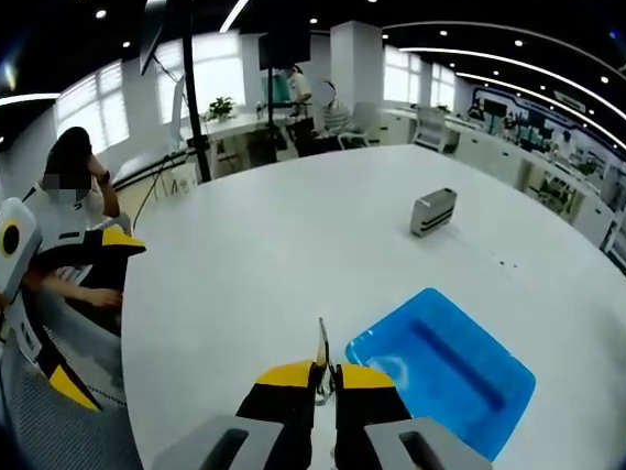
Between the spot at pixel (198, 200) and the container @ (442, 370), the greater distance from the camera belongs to the spot at pixel (198, 200).
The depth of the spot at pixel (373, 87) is 422.0 cm.
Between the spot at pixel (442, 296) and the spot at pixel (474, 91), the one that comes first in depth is the spot at pixel (442, 296).
